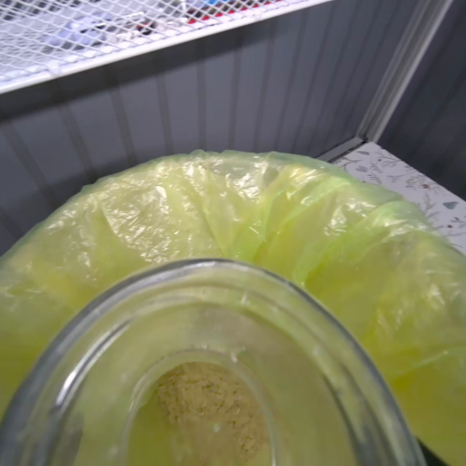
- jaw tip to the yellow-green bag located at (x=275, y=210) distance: 132 mm
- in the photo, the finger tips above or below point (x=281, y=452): above
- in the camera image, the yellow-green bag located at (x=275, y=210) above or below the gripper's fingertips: above
